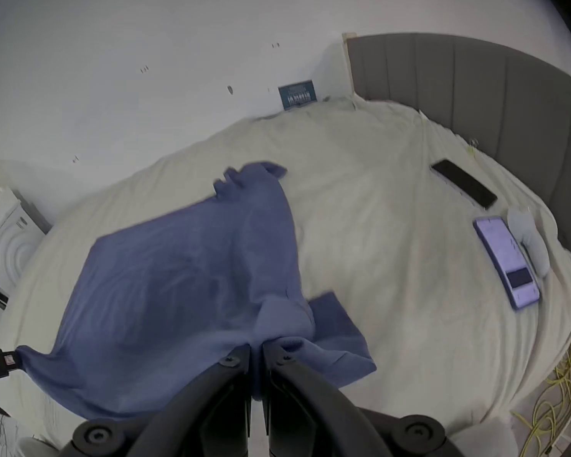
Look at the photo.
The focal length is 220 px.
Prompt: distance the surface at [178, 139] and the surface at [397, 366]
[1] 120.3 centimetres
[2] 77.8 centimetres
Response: 1

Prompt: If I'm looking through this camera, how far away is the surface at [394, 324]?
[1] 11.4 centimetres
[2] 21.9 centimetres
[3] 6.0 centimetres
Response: 2

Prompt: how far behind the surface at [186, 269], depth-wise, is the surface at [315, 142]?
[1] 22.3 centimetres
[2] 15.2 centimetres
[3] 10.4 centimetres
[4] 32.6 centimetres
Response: 1

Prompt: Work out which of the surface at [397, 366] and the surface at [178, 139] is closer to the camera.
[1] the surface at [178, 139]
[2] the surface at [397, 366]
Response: 2

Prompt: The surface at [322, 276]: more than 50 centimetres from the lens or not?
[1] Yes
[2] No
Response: 2

